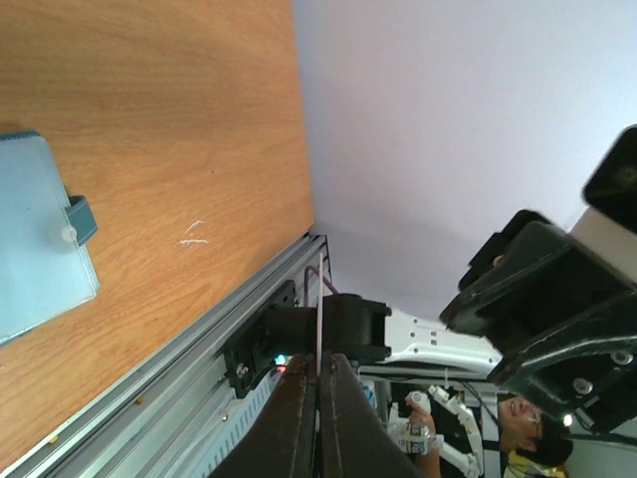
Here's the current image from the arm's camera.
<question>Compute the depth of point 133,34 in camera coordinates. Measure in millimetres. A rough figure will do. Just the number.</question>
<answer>301</answer>
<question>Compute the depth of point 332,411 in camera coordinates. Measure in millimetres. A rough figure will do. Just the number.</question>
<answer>66</answer>
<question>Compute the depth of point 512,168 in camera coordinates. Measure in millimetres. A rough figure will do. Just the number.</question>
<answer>645</answer>
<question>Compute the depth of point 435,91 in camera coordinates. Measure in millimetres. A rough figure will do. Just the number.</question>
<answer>645</answer>
